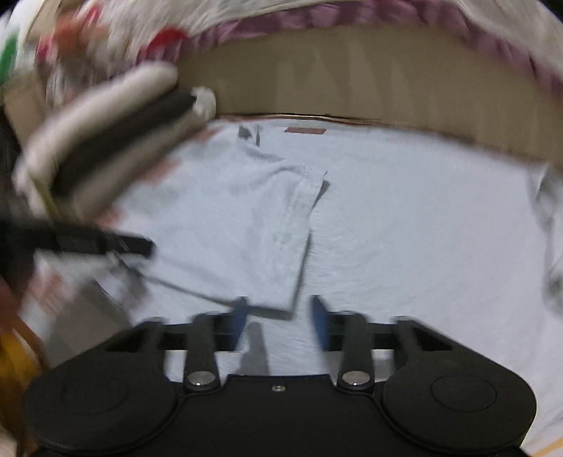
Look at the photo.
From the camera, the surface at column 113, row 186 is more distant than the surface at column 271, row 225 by 103 mm.
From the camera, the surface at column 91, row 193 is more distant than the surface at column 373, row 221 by 65 mm.
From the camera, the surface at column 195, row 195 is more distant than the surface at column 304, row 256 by 101 mm.
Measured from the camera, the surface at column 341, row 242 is 235 mm away.
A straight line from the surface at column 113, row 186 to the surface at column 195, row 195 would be 165 mm long.
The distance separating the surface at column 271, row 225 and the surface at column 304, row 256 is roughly 49 mm.
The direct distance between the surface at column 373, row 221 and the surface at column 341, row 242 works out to 44 mm.
